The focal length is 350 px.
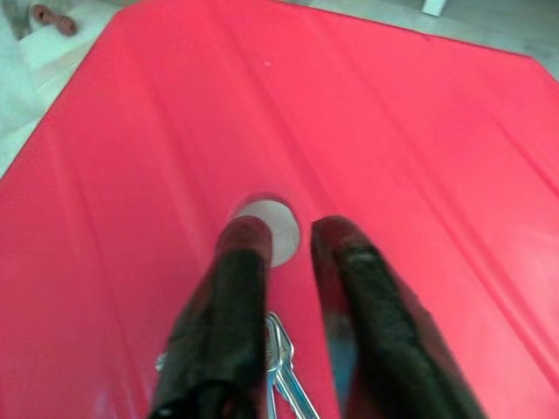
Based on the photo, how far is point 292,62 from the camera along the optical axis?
17.6 cm

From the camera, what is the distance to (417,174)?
0.491 feet

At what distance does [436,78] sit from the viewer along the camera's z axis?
16.9 centimetres

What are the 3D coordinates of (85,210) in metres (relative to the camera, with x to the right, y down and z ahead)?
(-0.085, 0.004, 0.155)

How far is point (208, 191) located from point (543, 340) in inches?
5.46

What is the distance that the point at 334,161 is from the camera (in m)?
0.15

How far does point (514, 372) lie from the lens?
0.399 feet

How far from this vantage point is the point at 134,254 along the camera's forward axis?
0.14 m

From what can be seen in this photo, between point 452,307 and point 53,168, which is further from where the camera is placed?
point 53,168

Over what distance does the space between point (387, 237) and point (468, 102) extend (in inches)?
3.13

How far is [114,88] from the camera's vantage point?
0.18m

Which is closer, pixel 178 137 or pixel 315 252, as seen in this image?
pixel 315 252

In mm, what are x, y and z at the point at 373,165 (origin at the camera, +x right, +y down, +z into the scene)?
(42, -16, 152)

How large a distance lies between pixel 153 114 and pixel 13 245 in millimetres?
84

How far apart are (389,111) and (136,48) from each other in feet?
0.44

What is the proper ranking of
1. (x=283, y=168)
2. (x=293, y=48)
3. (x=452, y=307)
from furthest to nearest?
(x=293, y=48), (x=283, y=168), (x=452, y=307)

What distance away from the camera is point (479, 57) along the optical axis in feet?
0.58

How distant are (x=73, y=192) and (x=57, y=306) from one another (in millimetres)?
50

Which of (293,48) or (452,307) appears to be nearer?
(452,307)

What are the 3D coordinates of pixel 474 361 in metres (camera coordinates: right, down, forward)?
(0.071, 0.057, 0.124)

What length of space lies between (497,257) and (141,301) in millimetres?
140

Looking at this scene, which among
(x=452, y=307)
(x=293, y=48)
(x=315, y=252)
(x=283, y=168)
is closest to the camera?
(x=315, y=252)

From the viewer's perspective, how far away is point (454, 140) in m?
0.15
